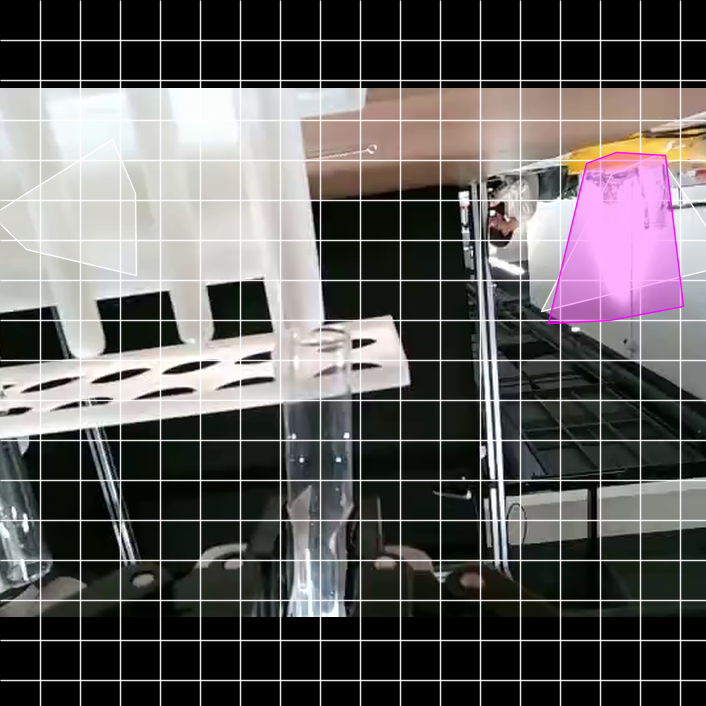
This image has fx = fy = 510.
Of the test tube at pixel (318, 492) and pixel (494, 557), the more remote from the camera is pixel (494, 557).
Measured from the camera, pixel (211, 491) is 156.0 cm away.
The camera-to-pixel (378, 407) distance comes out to 148.0 cm.
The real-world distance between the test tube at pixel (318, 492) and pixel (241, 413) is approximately 140.3 cm.
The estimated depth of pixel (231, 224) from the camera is 16.0 cm.
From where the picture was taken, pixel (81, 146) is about 14.8 cm away.
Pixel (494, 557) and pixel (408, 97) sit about 156.9 cm from each other.
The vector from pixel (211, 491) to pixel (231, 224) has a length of 152.9 cm.
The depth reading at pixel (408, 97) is 23.0 cm.
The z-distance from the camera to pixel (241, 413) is 149.3 cm.
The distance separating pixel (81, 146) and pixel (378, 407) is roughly 135.8 cm.
